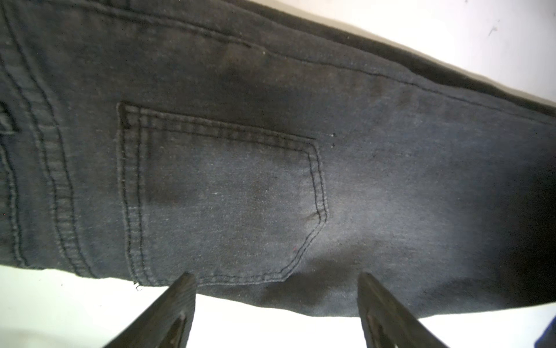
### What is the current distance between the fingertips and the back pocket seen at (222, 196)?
62 millimeters

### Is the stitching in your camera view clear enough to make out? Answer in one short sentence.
Yes, the stitching is clear enough to make out.

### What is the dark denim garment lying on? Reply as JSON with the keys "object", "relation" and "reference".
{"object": "dark denim garment", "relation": "on", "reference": "white surface"}

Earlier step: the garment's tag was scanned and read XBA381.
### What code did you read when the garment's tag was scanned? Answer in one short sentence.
The tag's code was XBA381.

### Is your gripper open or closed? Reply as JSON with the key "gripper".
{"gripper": "open"}

